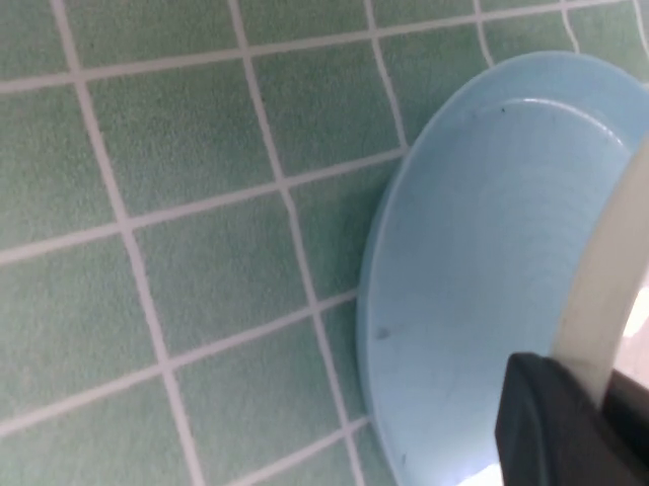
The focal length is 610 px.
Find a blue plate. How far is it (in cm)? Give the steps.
Position in the image: (477, 274)
Endpoints: (385, 456), (566, 52)
Apparent size = √((566 - 385)² + (456 - 52)²) = 443 px
Physical size ≈ 14.0 cm
Depth = focal length · physical size / apparent size = 610 · 14.0 / 443 = 19.3 cm
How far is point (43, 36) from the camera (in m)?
0.14
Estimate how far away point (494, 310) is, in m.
0.19
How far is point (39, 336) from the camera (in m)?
0.14
